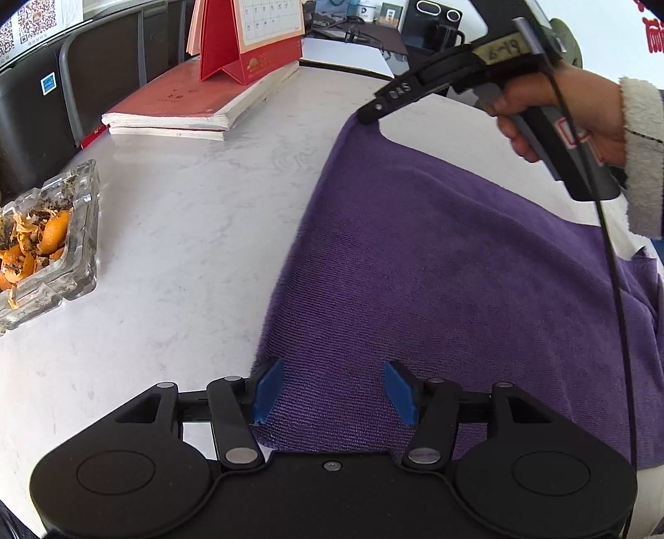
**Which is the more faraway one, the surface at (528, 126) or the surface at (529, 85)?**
surface at (528, 126)

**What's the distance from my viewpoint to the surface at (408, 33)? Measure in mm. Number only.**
1298

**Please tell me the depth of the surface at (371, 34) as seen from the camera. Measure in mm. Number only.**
880

